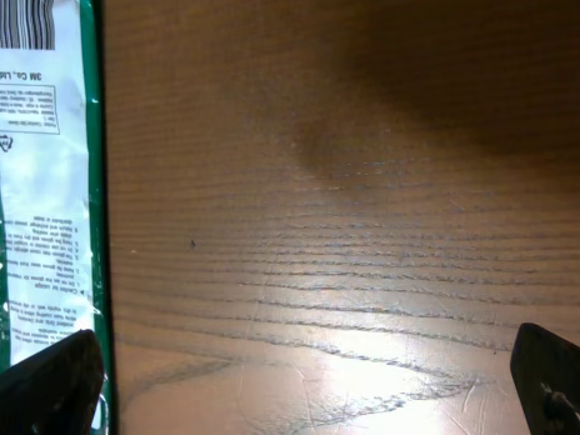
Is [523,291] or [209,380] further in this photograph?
[209,380]

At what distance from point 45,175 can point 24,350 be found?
0.096 metres

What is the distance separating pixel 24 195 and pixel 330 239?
0.504ft

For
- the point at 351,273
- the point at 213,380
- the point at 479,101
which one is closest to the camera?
the point at 479,101

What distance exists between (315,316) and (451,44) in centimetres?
12.3

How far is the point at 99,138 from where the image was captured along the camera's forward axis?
0.643ft

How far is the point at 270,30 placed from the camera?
166 millimetres

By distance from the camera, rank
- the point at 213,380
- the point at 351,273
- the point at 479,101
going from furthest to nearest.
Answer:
the point at 213,380
the point at 351,273
the point at 479,101

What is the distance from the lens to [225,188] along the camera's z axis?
7.23 inches

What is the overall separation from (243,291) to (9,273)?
0.414ft

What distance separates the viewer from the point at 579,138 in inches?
5.48

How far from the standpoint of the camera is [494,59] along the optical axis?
0.143 meters

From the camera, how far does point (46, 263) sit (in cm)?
20.7

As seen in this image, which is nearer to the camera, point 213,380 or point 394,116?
point 394,116

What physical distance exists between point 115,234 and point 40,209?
1.51 inches

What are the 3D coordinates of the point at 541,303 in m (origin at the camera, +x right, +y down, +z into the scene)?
(0.096, 0.033, 0.151)

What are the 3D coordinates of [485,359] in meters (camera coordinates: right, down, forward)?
(0.079, 0.057, 0.161)

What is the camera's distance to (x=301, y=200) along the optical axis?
174 mm

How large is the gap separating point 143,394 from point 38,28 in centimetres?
18.7

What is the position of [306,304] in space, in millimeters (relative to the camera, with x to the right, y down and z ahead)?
(8, 39, 181)

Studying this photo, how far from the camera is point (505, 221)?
0.494ft

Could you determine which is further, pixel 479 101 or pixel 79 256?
pixel 79 256

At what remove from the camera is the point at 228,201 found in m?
0.184
